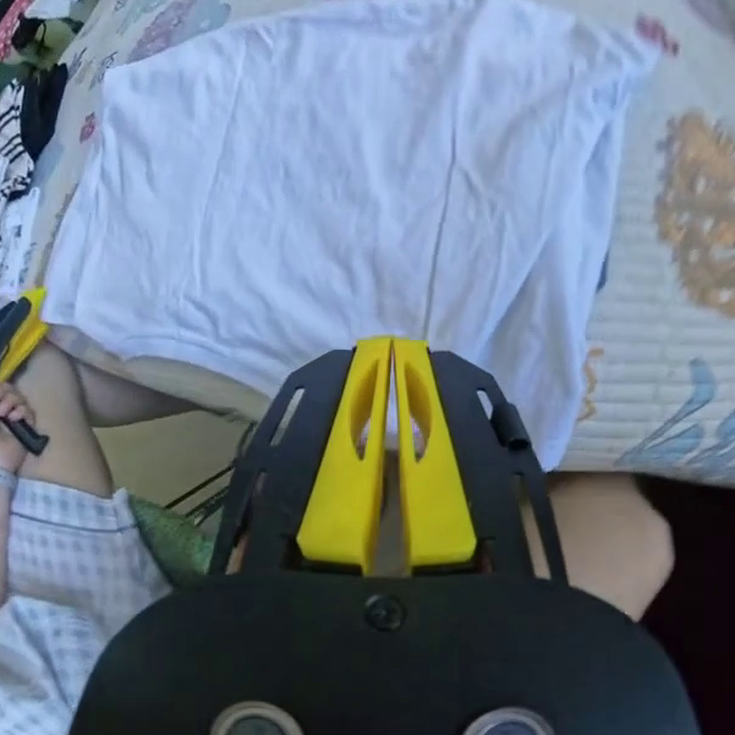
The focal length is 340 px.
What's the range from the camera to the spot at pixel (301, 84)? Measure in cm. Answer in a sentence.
The range from the camera to the spot at pixel (301, 84) is 20.1 cm.

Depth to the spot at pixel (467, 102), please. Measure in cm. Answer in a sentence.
In camera coordinates, the spot at pixel (467, 102) has a depth of 17.7 cm.

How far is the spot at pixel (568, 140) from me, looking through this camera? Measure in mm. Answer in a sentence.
In camera coordinates, the spot at pixel (568, 140) has a depth of 171 mm.

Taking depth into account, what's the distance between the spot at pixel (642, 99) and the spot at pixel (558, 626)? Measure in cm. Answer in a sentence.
From the spot at pixel (642, 99) to the spot at pixel (558, 626) it is 30.9 cm.

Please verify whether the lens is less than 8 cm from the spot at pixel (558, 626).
Yes.

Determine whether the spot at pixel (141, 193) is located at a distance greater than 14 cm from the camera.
Yes.

